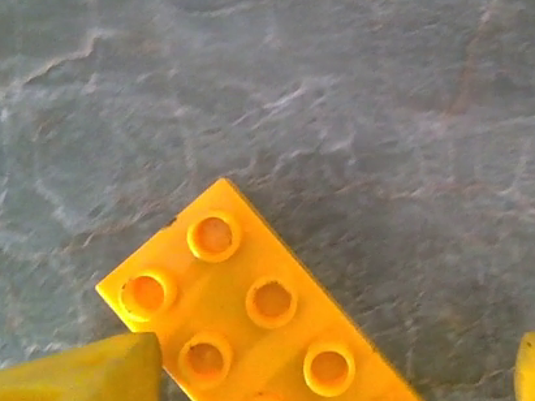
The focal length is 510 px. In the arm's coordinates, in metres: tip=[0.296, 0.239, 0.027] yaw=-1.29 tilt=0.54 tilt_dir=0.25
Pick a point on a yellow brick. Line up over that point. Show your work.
Yellow brick: at (268, 340)
Spot straight below the gripper: (340, 357)
Error right in the picture ~ -0.014 m
Error up in the picture ~ 0.003 m
Picture right, in the arm's axes = (cos(yaw), sin(yaw)) = (cos(-1.29), sin(-1.29)) = (0.277, -0.961)
Picture up, in the arm's axes = (-sin(yaw), cos(yaw)) = (0.961, 0.277)
Move = error right * picture right + error up * picture up = -0.014 * (0.277, -0.961) + 0.003 * (0.961, 0.277) = (-0.001, 0.014) m
Target = tip + move = (0.296, 0.239) + (-0.001, 0.014) = (0.295, 0.253) m
Length of the move = sqrt((-0.001)**2 + 0.014**2) = 0.014 m
Already lined up (within 0.02 m)? 0.014 < 0.02, so yes
